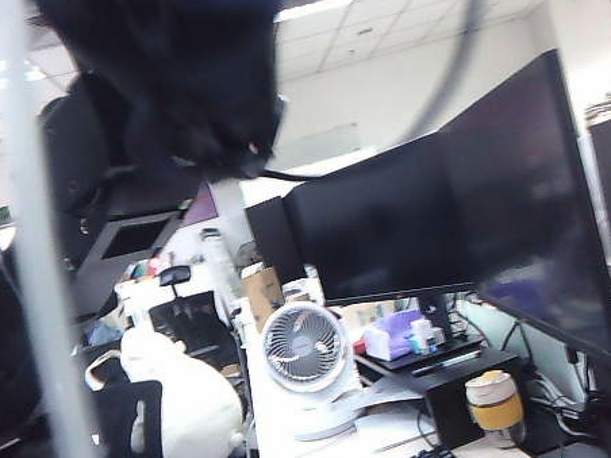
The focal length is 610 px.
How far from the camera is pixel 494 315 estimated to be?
1294 mm

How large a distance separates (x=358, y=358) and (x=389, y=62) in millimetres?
5912

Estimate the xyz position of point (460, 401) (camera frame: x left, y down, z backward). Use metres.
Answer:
(-0.293, 0.328, -1.143)

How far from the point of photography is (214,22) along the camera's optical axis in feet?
0.487

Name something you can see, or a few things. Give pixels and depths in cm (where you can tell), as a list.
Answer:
- dark arm-like mass (156, 49): 15.4 cm
- cable (50, 319)

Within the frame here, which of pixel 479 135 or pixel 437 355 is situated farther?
pixel 437 355

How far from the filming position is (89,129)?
0.753 feet

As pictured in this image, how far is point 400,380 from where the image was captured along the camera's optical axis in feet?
4.103

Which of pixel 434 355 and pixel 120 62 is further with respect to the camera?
pixel 434 355

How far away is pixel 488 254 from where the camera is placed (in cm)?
105.0

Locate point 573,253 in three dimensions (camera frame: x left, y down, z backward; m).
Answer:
(-0.313, 0.028, -0.709)

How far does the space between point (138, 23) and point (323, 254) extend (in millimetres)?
1589

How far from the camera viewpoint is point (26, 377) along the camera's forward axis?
0.329 metres

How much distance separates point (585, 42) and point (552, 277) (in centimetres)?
713.1

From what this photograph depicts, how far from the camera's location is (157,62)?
0.158m

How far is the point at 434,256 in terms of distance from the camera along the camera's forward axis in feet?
4.179

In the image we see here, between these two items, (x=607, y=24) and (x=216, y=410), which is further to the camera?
(x=607, y=24)

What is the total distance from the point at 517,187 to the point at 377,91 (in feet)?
20.277
